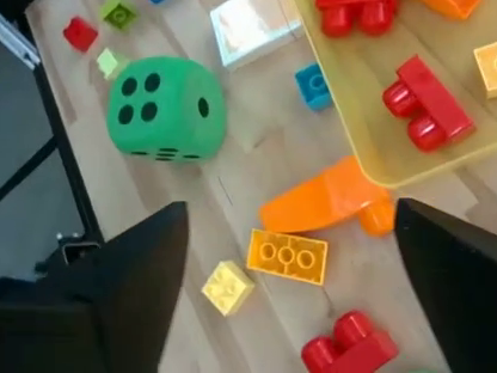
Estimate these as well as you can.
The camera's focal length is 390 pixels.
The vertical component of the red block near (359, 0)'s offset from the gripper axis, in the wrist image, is 0.062 meters up.
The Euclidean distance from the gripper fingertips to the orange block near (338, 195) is 0.182 meters.
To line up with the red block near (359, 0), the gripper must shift right.
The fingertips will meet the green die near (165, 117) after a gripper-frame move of 0.088 meters left, 0.025 meters down and 0.205 meters forward.
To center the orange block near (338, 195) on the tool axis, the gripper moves 0.045 meters right and 0.071 meters down.
